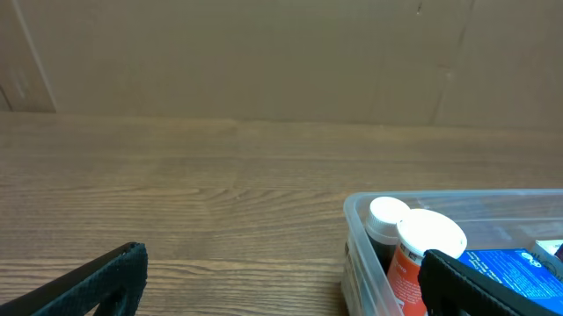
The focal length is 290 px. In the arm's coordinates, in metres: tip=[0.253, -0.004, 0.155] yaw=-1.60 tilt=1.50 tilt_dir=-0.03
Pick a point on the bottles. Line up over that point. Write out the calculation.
Bottles: at (429, 236)
Spot straight below the gripper: below the image
Offset right in the image ≈ 0.080 m
Offset up in the image ≈ 0.042 m
Image right, in the arm's axes = (cos(yaw), sin(yaw)) = (cos(-1.60), sin(-1.60)) = (-0.029, -1.000)
Image up, in the arm's axes = (-sin(yaw), cos(yaw)) = (1.000, -0.029)
Move = offset right × image right + offset up × image up = 0.080 × (-0.029, -1.000) + 0.042 × (1.000, -0.029) = (0.040, -0.081) m
Target = tip + move = (0.253, -0.004) + (0.040, -0.081) = (0.293, -0.085) m
Length of the move = √(0.040² + (-0.081)²) = 0.090 m
Lined up already (within 0.02 m)? 0.090 ≥ 0.02, so no
